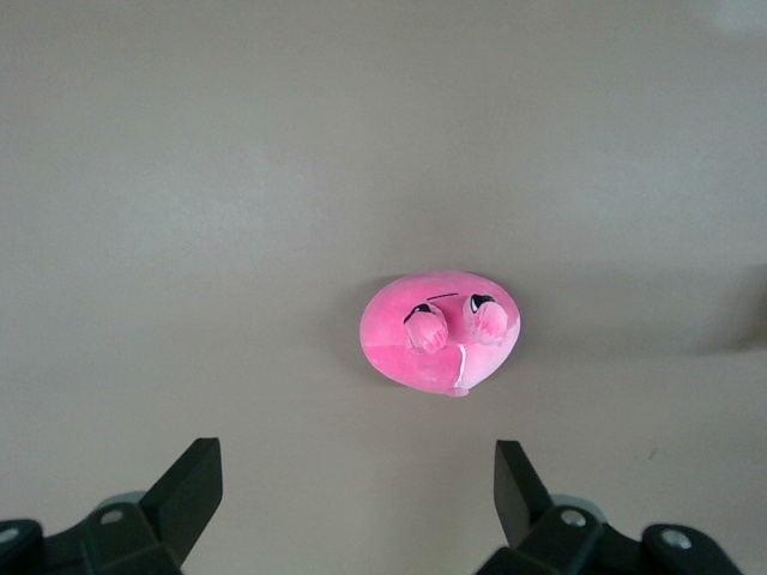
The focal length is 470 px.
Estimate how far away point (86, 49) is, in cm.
59.7
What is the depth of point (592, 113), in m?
0.610
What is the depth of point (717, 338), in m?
0.645
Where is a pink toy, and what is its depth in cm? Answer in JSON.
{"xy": [441, 332], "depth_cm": 47.6}
